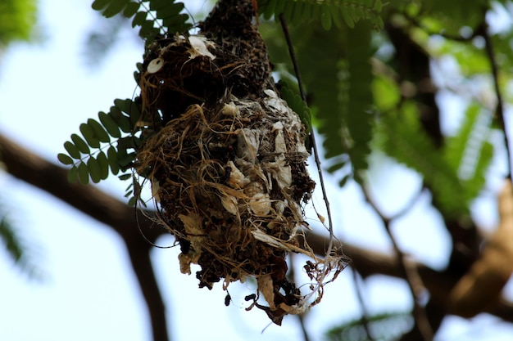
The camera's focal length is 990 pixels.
- Set the gripper width for the bird nest at (227, 168): how wide is it?
[a] 81 mm [b] 44 mm
- [a]
- Actual length of the twig at (311, 132), please.
[a] 74 mm [b] 132 mm [c] 235 mm [d] 417 mm
- [b]
- Let me know the depth of the brown dried stem at (497, 91).
[a] 674 mm [b] 1170 mm
- [a]
- Distance of the bird nest at (227, 168) relative to the brown dried stem at (497, 91)?
[a] 188 mm [b] 270 mm [c] 131 mm [d] 91 mm
- [b]
